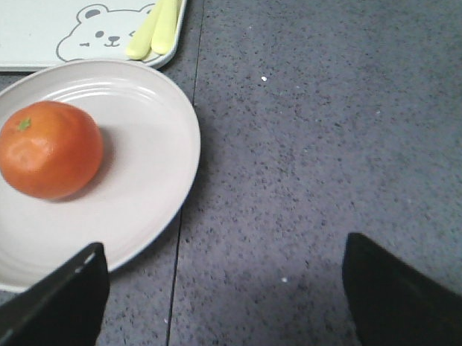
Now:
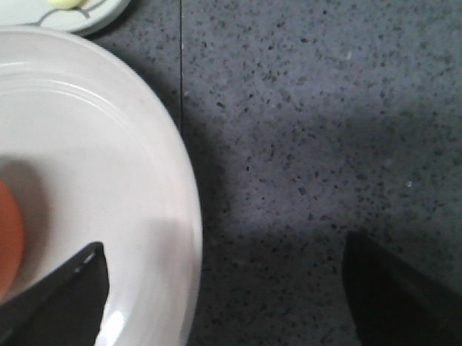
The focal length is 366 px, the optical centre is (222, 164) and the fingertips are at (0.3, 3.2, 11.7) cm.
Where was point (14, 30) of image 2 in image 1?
[124, 62]
